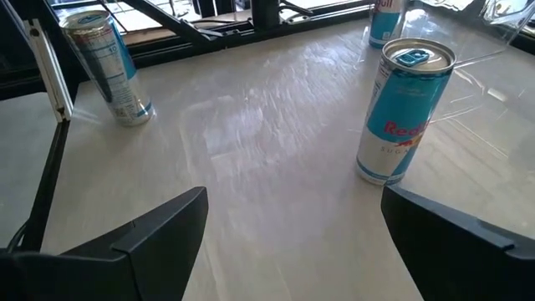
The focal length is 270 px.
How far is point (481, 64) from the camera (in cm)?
43.7
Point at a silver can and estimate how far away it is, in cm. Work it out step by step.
Location: (88, 26)
Edges: (90, 78), (129, 56)
Size in the image = √((129 - 90)² + (78 - 56)²) = 45 px
Actual size ≈ 5.2 cm
Distance = focal length · actual size / size in the image = 270 · 5.2 / 45 = 31.2 cm
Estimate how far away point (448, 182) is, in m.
0.284
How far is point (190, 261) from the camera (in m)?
0.090
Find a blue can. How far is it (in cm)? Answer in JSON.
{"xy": [416, 63], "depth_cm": 19.7}
